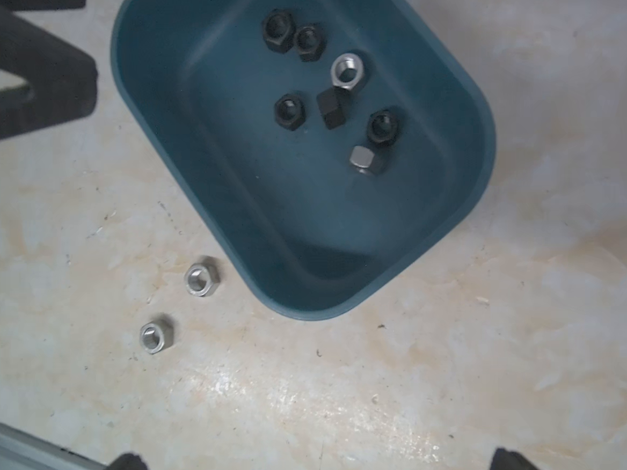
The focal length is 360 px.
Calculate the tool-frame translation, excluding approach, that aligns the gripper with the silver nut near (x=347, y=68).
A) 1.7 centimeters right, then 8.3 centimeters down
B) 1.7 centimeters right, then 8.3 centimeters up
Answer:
B) 1.7 centimeters right, then 8.3 centimeters up
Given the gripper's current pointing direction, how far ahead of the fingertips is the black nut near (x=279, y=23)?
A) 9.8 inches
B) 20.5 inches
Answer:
A) 9.8 inches
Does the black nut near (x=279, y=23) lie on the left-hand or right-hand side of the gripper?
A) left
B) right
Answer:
A) left
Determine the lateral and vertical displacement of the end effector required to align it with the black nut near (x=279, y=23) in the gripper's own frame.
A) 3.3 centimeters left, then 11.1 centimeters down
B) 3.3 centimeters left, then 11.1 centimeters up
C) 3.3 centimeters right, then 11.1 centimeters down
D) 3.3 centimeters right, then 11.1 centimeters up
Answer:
B) 3.3 centimeters left, then 11.1 centimeters up
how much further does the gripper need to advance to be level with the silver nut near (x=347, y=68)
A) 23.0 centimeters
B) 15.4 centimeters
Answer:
A) 23.0 centimeters
